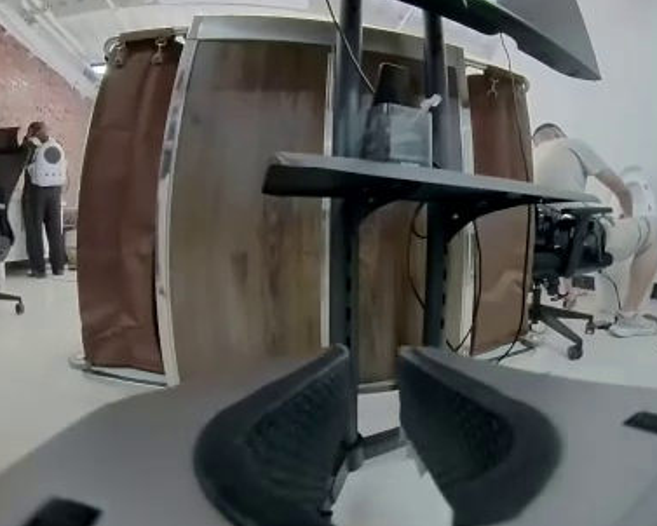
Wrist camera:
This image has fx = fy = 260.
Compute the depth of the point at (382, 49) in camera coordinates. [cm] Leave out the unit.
56.1
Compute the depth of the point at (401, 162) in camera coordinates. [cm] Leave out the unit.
26.8
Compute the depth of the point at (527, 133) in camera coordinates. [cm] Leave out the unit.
63.0
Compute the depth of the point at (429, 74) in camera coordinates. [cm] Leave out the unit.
46.2
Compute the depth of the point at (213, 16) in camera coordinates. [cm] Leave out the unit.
50.6
